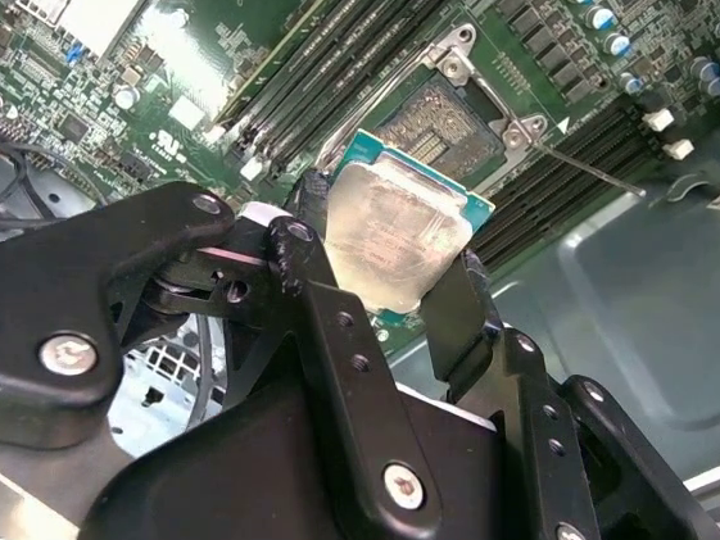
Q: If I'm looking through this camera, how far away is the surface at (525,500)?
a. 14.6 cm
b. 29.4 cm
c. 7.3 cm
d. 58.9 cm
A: c. 7.3 cm
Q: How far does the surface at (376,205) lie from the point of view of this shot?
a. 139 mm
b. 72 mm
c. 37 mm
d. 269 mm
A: a. 139 mm
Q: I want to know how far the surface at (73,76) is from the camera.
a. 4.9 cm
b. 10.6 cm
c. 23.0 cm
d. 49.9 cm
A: c. 23.0 cm
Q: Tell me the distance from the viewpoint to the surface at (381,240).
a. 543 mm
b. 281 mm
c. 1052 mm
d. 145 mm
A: d. 145 mm
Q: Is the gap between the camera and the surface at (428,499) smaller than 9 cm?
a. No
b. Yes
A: b. Yes
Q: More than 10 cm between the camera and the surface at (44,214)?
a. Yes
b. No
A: a. Yes
